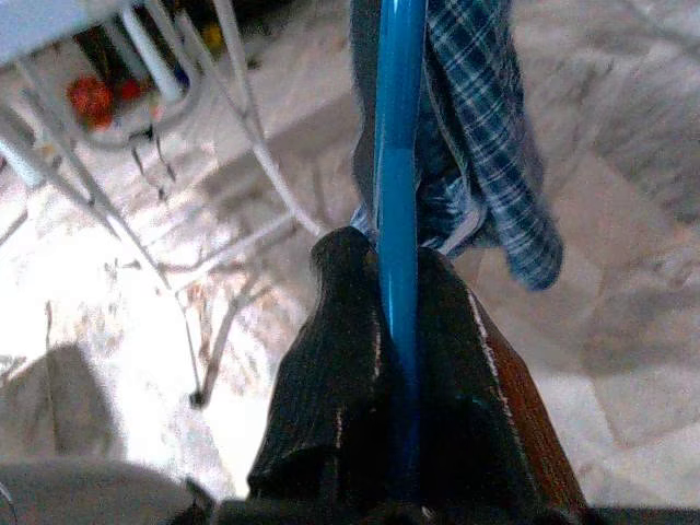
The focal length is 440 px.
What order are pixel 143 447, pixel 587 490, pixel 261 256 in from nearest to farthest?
pixel 587 490
pixel 143 447
pixel 261 256

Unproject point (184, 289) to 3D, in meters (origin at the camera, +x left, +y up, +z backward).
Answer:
(0.417, -0.080, -1.119)

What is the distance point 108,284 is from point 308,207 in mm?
588

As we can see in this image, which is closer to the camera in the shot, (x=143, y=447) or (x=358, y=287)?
(x=358, y=287)

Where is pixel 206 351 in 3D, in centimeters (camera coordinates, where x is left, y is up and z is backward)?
(31.6, -20.7, -97.7)

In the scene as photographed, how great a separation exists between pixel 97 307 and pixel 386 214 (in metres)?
1.28

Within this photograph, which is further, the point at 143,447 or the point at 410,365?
the point at 143,447

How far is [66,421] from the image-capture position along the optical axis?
955 mm

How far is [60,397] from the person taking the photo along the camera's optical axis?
100.3cm

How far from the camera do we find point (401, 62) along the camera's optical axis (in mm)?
75

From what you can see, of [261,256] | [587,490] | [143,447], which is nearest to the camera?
[587,490]

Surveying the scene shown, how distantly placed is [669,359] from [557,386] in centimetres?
19.1

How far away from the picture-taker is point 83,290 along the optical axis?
1.22m

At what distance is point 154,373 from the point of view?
977mm

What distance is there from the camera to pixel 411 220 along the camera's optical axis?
0.239 ft

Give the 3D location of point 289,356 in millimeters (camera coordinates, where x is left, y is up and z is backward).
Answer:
(9, -14, -63)

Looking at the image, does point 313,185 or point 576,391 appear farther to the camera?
point 313,185

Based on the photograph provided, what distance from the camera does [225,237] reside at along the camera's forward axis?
120.3cm

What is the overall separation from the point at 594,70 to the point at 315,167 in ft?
2.85

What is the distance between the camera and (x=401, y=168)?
3.05 inches

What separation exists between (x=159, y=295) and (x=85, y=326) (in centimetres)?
20.3

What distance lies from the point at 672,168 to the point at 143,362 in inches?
49.81

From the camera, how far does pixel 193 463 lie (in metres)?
0.83
